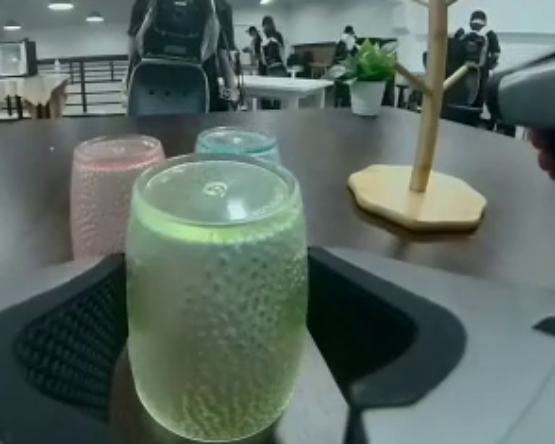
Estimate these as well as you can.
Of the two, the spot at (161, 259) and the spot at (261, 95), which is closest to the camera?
The spot at (161, 259) is nearer.
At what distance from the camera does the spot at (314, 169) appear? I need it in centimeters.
Close to 42.7cm.
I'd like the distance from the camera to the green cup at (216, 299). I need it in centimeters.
The depth is 8.3cm.
